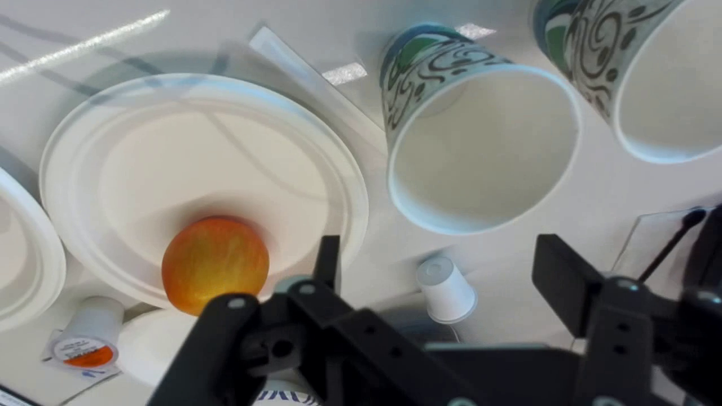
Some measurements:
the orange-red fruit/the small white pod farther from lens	The small white pod
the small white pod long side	0.061 metres
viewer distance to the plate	0.278 metres
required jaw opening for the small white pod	0.042 metres
